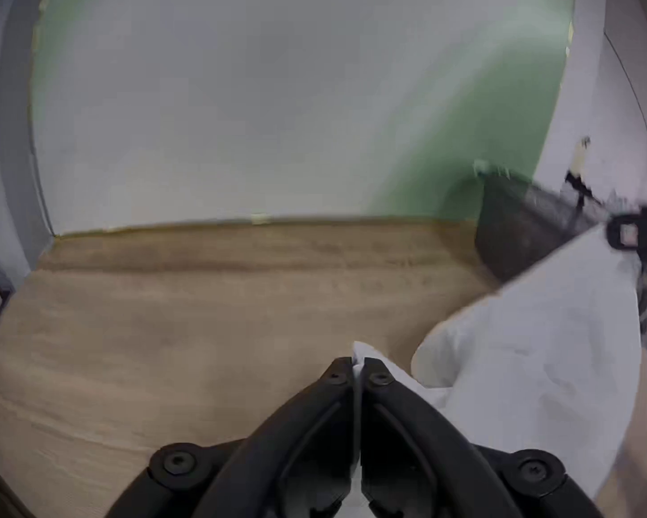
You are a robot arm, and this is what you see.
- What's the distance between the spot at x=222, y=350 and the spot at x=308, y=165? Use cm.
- Going straight from the spot at x=222, y=350 to the spot at x=308, y=165 covers 29.6 cm.
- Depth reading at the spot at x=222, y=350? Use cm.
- The scene depth at the spot at x=222, y=350 is 23.2 cm.
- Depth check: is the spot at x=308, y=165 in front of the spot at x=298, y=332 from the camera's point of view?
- No.
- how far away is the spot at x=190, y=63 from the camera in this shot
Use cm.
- The range from the camera to the spot at x=190, y=63 is 24.8 cm.
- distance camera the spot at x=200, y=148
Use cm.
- Along the camera's viewing axis, the spot at x=200, y=148 is 32.7 cm out.
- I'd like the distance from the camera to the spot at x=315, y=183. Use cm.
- The spot at x=315, y=183 appears at a camera distance of 41.3 cm.
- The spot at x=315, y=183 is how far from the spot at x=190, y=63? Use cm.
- In the real scene, the spot at x=190, y=63 and the spot at x=315, y=183 are separated by 27.4 cm, point to point.
